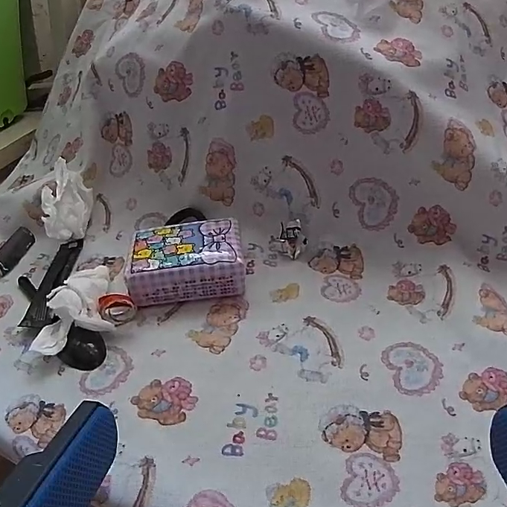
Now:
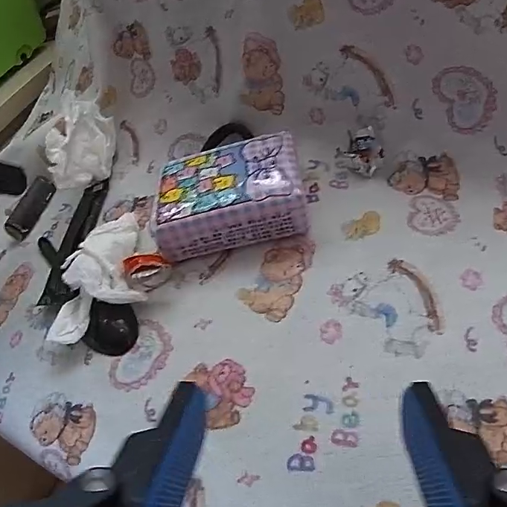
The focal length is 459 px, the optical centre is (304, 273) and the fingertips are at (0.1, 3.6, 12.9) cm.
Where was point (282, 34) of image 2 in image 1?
[240, 142]
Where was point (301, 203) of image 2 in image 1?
[242, 271]
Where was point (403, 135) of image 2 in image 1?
[322, 229]
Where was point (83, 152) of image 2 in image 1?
[67, 213]
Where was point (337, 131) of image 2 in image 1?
[272, 222]
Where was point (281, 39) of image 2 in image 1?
[239, 145]
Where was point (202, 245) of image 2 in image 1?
[162, 294]
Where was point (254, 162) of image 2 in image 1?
[208, 237]
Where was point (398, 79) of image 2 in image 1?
[323, 185]
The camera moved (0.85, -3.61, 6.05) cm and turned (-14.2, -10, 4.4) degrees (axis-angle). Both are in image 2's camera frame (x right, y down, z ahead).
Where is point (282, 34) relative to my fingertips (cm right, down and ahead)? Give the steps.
Same point in image 1: (240, 142)
Lens distortion: too large to triangulate
Depth by eye ≈ 21.4 cm
Right of the camera ≈ -1.1 cm
Down from the camera ≈ -12.4 cm
From the fingertips = (right, down, depth) − fingertips = (-1.1, -12.4, 21.4) − (0.1, 3.6, 12.9) = (-1.2, -16.0, 8.5) cm
Is that point where the fingertips would close? no
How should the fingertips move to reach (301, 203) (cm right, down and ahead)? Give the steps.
Same point in image 1: (242, 271)
Lens distortion: small
With the camera's turn undone = (242, 271) rotated by (14.2, 10, -4.4) degrees = (318, 157)
Parallax in y = 157 − 203 = -46 px
Pixels from centre = 157 − 273 = -116 px
Depth = (focal length × move down − pixels from centre × move ahead) / parallax = (459 × (-3.61) − (-116) × 6.05) / (-46) = (-1656.99 − (-701.8)) / (-46) = -955.19 / (-46) = 20.8 cm
Right of the camera = (x − centre x) × depth / focal length = (301 − 304) × 20.8 / 459 = -0.1 cm
Down from the camera = (y − centre y) × depth / focal length = (203 − 273) × 20.8 / 459 = -3.2 cm
From the fingertips = (right, down, depth) − fingertips = (-0.1, -3.2, 20.8) − (0.1, 3.6, 12.9) = (-0.2, -6.8, 7.9) cm
Is that point where the fingertips would close? no
